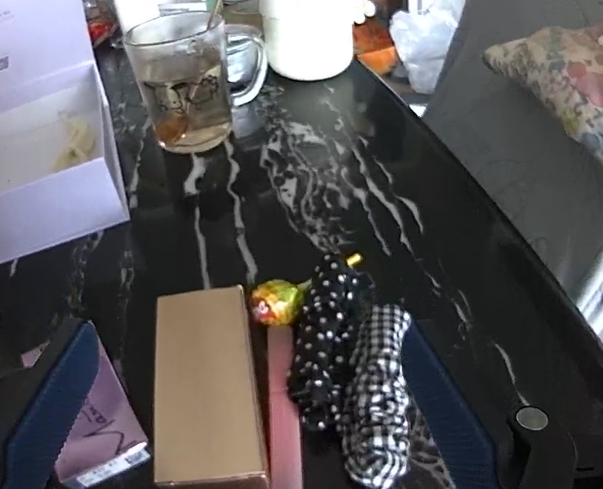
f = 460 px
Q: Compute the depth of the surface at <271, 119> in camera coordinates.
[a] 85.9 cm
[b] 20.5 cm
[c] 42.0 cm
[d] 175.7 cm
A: c
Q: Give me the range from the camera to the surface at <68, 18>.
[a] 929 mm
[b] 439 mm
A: b
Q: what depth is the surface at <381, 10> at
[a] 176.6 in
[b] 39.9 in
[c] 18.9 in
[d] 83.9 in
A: d
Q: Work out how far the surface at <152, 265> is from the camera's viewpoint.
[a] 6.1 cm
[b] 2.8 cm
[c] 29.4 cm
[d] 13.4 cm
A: c
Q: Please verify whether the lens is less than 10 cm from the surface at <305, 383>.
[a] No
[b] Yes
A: a
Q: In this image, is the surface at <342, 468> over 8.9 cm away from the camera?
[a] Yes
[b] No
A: a
